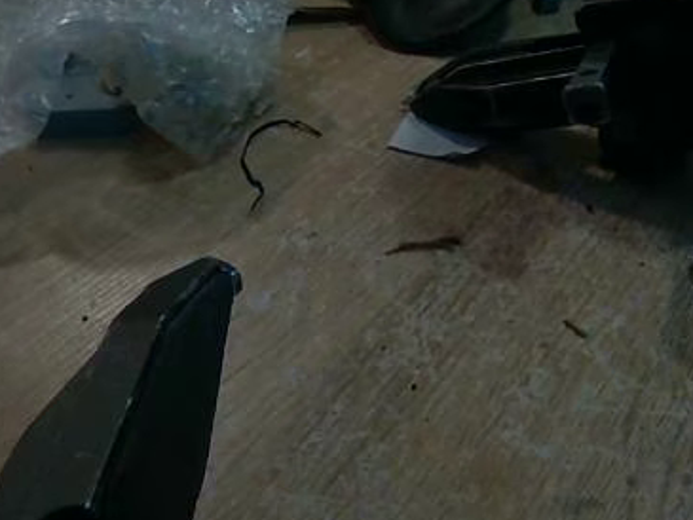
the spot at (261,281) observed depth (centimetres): 21.2
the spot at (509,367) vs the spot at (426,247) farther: spot at (426,247)
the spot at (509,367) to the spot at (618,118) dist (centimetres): 9.1
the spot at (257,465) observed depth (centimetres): 17.1
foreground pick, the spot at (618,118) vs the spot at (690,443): spot at (690,443)
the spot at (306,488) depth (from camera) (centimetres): 16.7
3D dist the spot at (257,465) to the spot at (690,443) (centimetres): 9.3
